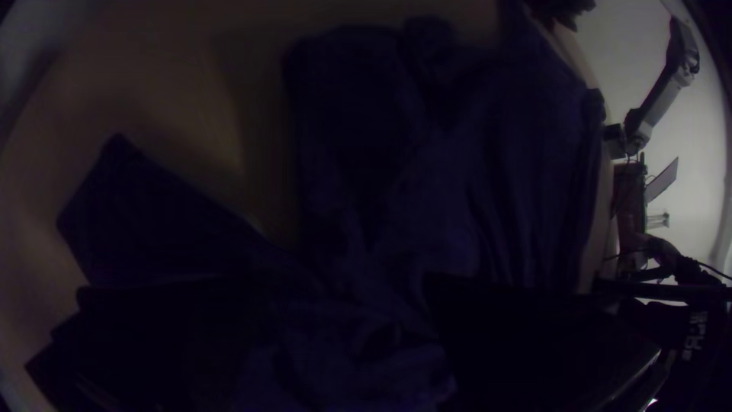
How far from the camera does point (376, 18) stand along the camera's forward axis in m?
0.166

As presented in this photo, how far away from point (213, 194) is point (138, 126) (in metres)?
0.066

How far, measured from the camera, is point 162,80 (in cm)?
11.5

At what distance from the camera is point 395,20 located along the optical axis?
0.172 meters

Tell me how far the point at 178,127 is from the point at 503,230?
0.658ft

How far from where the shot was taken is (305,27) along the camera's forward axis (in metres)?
0.146

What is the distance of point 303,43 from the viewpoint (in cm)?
14.4

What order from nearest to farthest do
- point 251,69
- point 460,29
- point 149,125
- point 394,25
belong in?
1. point 149,125
2. point 251,69
3. point 394,25
4. point 460,29

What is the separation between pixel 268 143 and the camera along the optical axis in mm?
139

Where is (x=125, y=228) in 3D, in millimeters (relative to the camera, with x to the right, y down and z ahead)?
(-94, 7, 82)

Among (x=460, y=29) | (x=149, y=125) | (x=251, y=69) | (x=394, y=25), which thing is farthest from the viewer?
(x=460, y=29)

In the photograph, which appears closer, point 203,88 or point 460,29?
point 203,88

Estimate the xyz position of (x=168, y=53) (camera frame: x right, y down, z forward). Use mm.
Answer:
(-113, -99, 115)

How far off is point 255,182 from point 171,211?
5.3cm

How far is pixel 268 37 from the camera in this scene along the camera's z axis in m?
0.138

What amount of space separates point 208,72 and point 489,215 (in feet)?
0.613

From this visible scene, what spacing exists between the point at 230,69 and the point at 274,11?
57 mm

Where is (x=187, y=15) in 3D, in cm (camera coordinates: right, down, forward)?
(-11.0, -13.4, 11.7)

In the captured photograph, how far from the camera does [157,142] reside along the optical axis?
116 millimetres

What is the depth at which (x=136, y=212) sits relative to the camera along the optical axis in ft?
0.278

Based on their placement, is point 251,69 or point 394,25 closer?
point 251,69

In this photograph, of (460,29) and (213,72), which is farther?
(460,29)

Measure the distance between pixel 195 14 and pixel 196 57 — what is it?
0.041m
